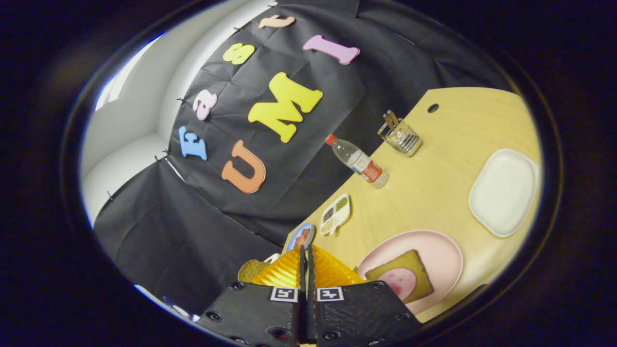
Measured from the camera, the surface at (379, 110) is 0.679m away.
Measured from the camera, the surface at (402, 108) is 0.651m away.
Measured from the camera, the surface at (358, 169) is 0.425m away.
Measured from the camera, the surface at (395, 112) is 0.668m away.
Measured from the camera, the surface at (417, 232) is 0.204m away.
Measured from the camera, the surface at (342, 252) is 0.381m away.
